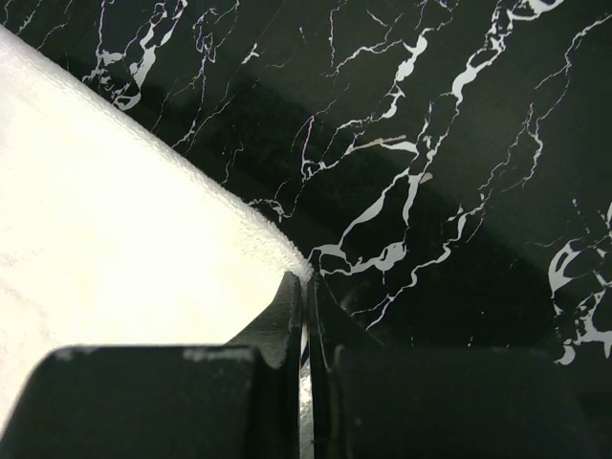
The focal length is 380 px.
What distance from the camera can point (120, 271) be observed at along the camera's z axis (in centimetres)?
23.8

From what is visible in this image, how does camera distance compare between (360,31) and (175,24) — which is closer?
(360,31)

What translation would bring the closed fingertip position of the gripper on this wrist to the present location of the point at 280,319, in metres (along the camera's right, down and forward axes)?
(-0.006, 0.003, -0.054)

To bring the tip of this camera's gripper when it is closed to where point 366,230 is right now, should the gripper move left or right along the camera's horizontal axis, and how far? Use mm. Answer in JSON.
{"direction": "right", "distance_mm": 35}

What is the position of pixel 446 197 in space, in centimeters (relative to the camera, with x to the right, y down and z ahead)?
(7.7, -2.1, 21.2)

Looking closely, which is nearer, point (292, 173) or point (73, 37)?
point (292, 173)

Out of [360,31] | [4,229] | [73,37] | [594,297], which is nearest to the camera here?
[594,297]

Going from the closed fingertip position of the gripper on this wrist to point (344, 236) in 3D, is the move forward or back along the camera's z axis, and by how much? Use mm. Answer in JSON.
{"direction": "forward", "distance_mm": 76}

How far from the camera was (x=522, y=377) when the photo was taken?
0.107 feet

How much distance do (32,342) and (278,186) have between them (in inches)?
8.33

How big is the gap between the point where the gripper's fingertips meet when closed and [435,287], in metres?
0.096

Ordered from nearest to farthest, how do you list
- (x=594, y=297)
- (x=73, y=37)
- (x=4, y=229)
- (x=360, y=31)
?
(x=594, y=297) → (x=360, y=31) → (x=4, y=229) → (x=73, y=37)

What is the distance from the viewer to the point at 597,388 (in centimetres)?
18.8

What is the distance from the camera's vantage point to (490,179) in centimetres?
20.6

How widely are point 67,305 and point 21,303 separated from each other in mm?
40

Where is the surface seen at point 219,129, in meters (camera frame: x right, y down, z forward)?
(-0.061, -0.070, 0.250)

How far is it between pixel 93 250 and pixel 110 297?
33 mm

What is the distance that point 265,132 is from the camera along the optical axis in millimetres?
242

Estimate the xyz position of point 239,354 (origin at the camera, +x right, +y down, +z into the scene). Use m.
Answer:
(-0.007, 0.011, 0.036)

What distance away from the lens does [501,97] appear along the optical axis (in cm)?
20.7

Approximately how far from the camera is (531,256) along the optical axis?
199mm

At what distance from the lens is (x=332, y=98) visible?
0.760 feet

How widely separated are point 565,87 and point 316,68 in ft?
0.462

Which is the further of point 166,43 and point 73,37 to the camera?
point 73,37

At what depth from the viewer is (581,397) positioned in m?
0.190

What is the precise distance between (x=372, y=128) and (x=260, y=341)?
0.569ft

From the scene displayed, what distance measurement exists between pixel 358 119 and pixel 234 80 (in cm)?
8.9
